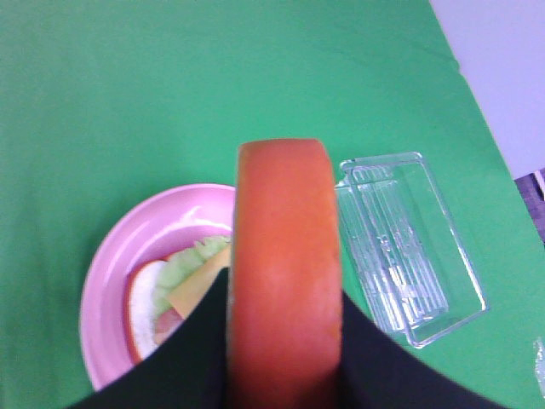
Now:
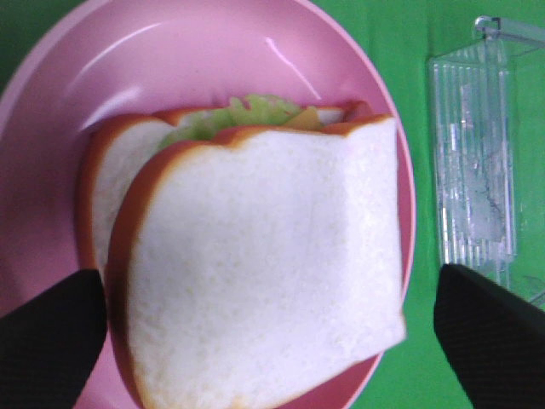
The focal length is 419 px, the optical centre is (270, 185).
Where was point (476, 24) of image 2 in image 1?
[341, 166]
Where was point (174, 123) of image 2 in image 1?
[167, 260]
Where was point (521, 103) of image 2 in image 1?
[417, 198]
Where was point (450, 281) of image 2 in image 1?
on the gripper
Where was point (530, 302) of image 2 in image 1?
[444, 332]
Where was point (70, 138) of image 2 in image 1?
[119, 278]
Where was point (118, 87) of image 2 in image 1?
[139, 249]
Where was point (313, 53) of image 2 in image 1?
hidden
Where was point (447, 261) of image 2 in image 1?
[382, 317]
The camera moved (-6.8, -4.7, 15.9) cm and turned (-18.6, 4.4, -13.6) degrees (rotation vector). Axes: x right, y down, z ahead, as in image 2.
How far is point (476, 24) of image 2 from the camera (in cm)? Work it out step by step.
In image 1: (341, 166)
Lens distortion: small
Corrected for the turn = (341, 166) rotated by (18.6, -4.4, 13.6) degrees = (331, 40)
Shift in x = 331 − 476 = -145 px
Pixels from centre = 331 − 270 = 61 px
Depth = (focal length × move right − pixels from centre × move ahead) ÷ shift = (419 × (-6.8) − 61 × 15.9) ÷ (-145) = (-2849.2 − 969.9) ÷ (-145) = -3819.1 ÷ (-145) = 26.3 cm
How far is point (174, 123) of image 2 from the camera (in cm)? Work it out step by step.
In image 1: (167, 260)
Lens distortion: small
Corrected for the turn = (167, 260) rotated by (18.6, -4.4, 13.6) degrees = (133, 93)
Shift in x = 133 − 174 = -41 px
Pixels from centre = 133 − 270 = -137 px
Depth = (focal length × move right − pixels from centre × move ahead) ÷ shift = (419 × (-6.8) − (-137) × 15.9) ÷ (-41) = (-2849.2 − (-2178.3)) ÷ (-41) = -670.9 ÷ (-41) = 16.4 cm
